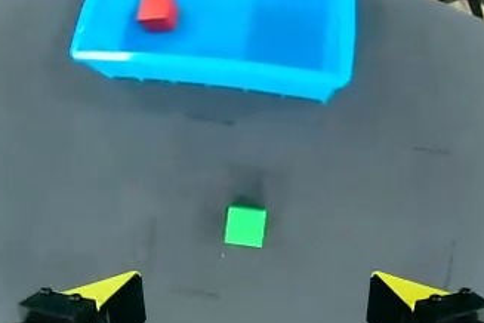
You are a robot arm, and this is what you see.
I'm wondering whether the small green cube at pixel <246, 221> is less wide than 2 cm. No
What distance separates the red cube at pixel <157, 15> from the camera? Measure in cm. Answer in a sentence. Looking through the camera, the red cube at pixel <157, 15> is about 24.8 cm away.
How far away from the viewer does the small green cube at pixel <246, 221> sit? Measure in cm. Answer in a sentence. The small green cube at pixel <246, 221> lies at roughly 24.3 cm from the camera.
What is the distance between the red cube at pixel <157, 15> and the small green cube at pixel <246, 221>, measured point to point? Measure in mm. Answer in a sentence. The 3D distance between the red cube at pixel <157, 15> and the small green cube at pixel <246, 221> comes to 199 mm.
